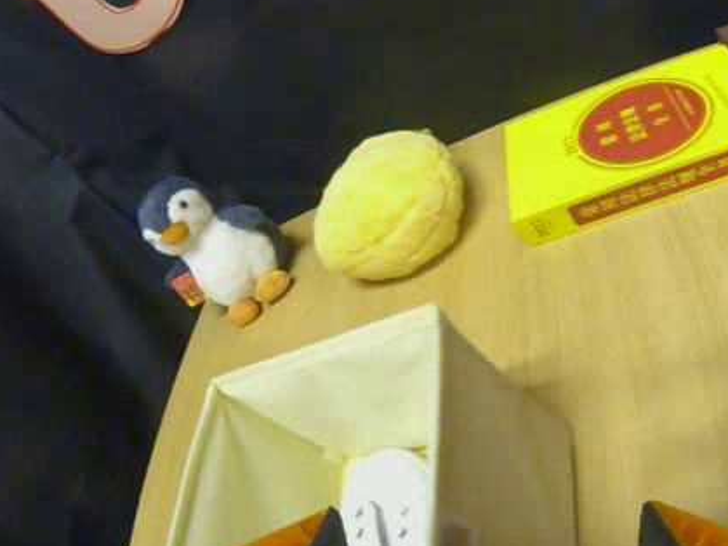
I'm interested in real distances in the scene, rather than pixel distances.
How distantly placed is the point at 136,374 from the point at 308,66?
0.786 meters

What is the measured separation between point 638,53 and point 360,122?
0.426 metres

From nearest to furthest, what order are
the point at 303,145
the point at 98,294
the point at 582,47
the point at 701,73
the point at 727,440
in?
the point at 727,440 → the point at 701,73 → the point at 582,47 → the point at 303,145 → the point at 98,294

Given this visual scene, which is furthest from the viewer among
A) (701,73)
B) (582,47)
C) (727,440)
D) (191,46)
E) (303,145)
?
(303,145)

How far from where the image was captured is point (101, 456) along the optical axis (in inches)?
40.39

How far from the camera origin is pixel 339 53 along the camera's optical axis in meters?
0.760

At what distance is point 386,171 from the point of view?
1.773ft

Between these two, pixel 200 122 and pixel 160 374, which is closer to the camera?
pixel 200 122

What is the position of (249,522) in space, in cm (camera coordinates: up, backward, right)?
(-19.5, -35.9, -8.8)

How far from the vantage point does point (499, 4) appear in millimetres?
633

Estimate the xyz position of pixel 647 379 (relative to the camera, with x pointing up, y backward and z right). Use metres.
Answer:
(-0.084, -0.345, 0.189)

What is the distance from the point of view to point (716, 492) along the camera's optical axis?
10.21 inches

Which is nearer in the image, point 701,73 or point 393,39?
point 701,73

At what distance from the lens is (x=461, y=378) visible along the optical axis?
10.30 inches

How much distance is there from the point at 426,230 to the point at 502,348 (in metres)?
0.156

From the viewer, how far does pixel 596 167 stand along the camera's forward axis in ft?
1.535

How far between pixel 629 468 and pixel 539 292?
0.660 feet

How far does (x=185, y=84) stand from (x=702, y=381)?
2.902 ft

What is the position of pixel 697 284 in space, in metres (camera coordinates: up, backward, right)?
(-0.009, -0.367, 0.243)

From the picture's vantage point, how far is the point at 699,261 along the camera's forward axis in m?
0.379

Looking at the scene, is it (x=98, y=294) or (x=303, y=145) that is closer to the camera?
(x=303, y=145)

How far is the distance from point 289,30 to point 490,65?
0.293m

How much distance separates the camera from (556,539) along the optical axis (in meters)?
0.270
